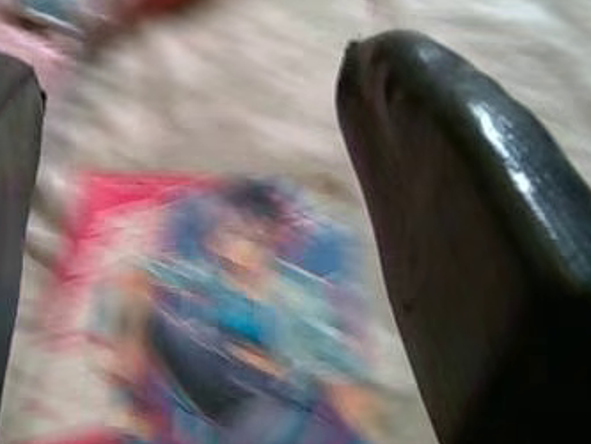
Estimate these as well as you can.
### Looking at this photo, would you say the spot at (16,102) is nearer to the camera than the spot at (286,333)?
yes

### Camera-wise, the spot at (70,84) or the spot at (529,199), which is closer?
the spot at (529,199)

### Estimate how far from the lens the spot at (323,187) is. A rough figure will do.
41 cm

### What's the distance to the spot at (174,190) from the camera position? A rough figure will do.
39 cm

